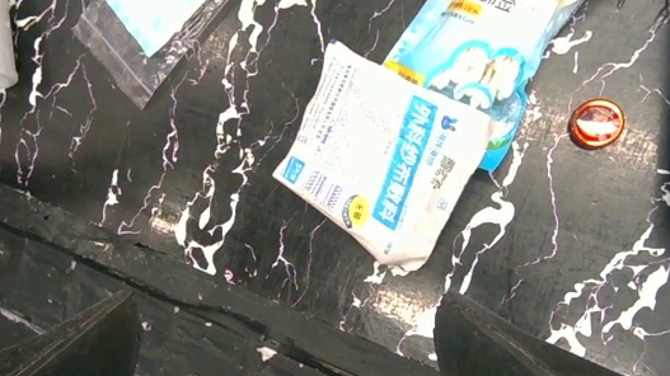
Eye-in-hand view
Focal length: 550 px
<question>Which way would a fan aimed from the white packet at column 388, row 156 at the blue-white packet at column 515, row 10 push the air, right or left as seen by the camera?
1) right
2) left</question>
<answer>1) right</answer>
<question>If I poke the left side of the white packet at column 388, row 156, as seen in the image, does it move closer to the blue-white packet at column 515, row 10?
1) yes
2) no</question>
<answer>1) yes</answer>
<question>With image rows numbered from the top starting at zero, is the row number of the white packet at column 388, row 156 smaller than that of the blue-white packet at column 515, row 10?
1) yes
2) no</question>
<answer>2) no</answer>
